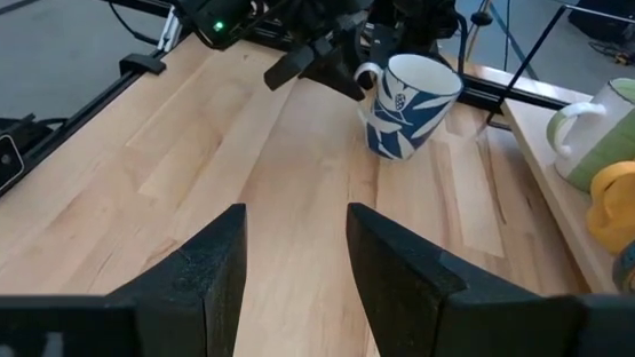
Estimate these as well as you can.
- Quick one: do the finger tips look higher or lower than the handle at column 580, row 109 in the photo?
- In the photo, the finger tips appear lower than the handle at column 580, row 109.
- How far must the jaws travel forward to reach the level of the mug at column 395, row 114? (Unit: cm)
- 31.4 centimetres more.
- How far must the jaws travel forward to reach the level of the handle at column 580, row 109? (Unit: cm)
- 26.8 centimetres more.
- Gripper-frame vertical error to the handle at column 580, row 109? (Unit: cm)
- Move the gripper 3.3 centimetres down.
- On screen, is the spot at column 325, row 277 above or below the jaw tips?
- The spot at column 325, row 277 appears below the jaw tips in the image.
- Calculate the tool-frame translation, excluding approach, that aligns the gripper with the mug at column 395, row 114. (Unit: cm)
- Move the gripper 13.6 centimetres right and 5.2 centimetres down.
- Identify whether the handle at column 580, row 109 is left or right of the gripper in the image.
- Right, I think.
